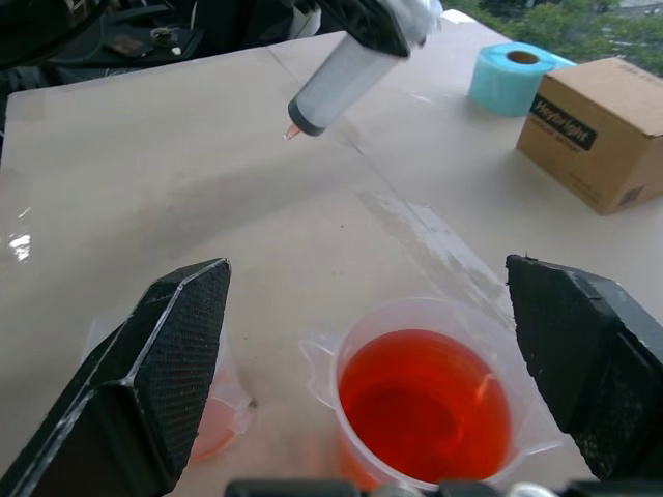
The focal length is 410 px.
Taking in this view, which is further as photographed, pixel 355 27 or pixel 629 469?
pixel 355 27

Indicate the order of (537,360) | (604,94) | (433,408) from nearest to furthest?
(537,360), (433,408), (604,94)

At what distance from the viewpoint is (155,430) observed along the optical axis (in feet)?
0.21

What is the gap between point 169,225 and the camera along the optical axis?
0.40 m

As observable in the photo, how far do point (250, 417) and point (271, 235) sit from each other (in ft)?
0.56

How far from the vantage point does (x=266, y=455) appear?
10.12 inches

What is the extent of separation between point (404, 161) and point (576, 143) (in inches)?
6.63

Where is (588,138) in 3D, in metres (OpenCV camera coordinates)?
(0.244, -0.103, 0.375)

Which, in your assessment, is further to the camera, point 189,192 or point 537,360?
point 189,192

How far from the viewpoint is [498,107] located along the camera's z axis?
0.51 m

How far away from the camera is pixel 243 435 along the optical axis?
10.42 inches

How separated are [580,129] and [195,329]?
0.42m

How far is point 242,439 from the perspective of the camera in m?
0.26

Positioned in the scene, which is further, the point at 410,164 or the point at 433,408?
the point at 410,164

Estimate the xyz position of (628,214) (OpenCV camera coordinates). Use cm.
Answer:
(29.2, -3.3, 39.0)

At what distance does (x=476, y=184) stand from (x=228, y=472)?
0.35m

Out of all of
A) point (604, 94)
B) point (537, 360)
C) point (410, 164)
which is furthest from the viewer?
point (410, 164)

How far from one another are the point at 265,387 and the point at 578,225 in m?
0.32

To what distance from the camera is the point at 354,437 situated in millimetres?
171

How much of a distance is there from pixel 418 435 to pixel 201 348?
7.72 inches

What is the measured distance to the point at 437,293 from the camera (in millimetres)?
337

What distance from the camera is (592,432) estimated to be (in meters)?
0.07

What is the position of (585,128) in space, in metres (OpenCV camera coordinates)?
(0.241, -0.112, 0.375)
